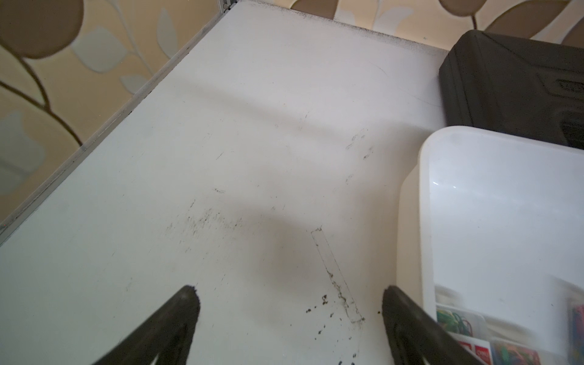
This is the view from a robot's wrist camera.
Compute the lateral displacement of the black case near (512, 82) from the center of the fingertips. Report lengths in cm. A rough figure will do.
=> 25 centimeters to the right
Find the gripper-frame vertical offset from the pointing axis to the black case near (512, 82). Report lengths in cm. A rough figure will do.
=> 8 centimeters up
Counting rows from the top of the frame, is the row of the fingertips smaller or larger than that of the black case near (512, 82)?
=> larger
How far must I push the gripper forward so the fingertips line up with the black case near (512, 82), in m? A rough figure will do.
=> around 0.19 meters
